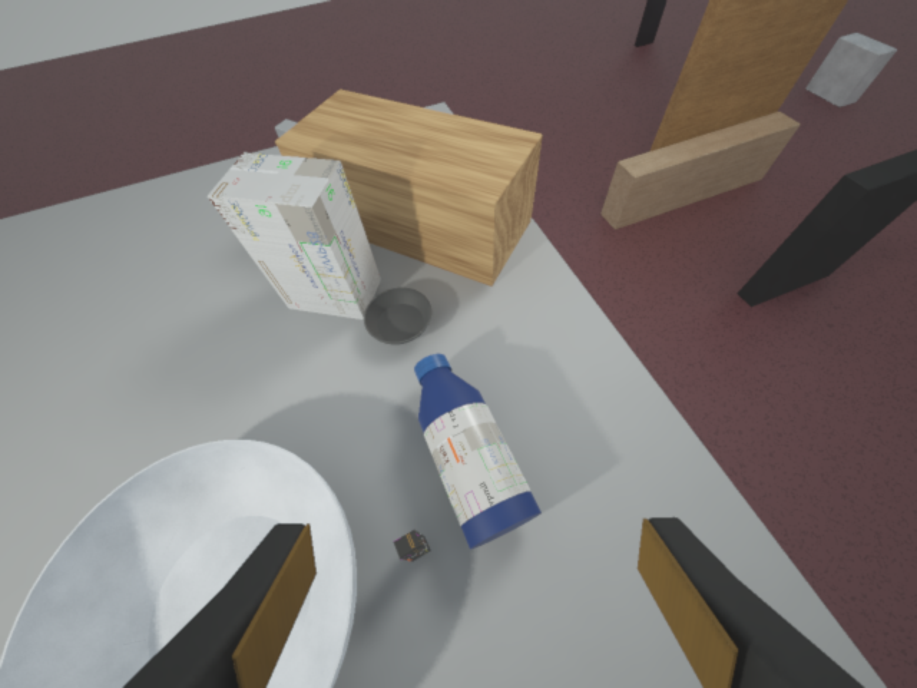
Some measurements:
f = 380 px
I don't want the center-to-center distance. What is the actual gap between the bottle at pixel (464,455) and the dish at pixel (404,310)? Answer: 3.6 centimetres
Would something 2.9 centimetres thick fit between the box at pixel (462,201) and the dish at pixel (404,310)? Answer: yep
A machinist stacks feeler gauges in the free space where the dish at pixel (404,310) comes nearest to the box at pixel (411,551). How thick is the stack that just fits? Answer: 16.0 centimetres
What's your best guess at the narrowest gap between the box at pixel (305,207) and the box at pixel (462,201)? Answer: 4.1 centimetres
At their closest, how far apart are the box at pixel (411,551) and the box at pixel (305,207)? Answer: 21.0 centimetres
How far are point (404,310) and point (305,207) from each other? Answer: 14.2 centimetres
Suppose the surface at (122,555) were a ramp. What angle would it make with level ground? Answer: 42°
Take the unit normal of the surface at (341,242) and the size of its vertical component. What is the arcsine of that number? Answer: 0°
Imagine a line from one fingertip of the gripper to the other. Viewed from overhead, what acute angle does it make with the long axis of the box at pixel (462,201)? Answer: 28°
